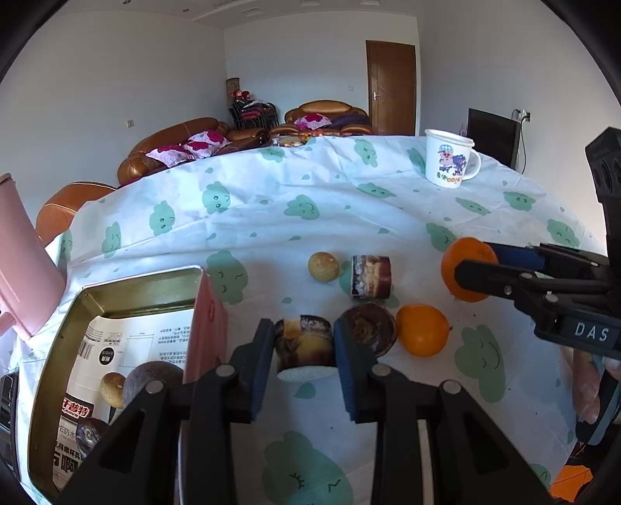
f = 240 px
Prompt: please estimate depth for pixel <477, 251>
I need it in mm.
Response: 127 millimetres

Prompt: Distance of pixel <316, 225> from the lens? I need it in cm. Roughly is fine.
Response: 27 centimetres

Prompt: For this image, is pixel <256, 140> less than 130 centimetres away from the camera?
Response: no

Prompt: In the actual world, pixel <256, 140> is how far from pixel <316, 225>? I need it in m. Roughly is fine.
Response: 3.25 metres

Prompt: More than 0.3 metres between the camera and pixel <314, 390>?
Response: no

